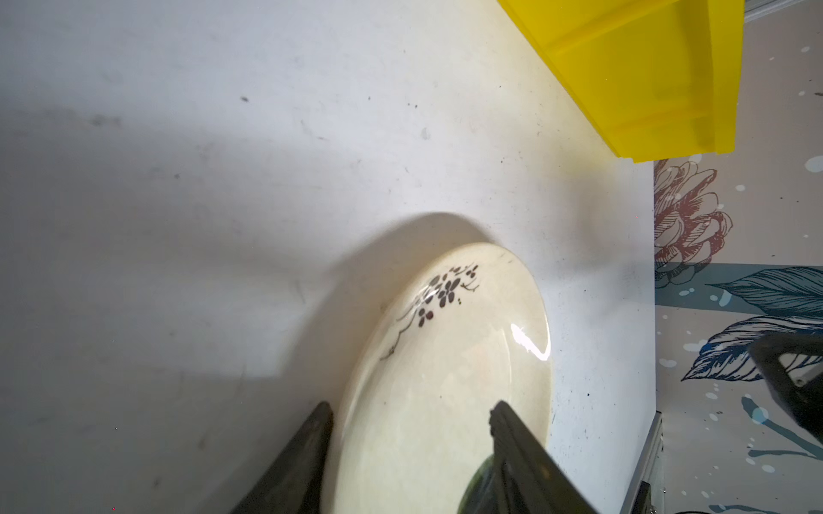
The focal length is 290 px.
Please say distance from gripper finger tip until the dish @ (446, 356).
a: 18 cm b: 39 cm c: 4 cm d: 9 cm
c: 4 cm
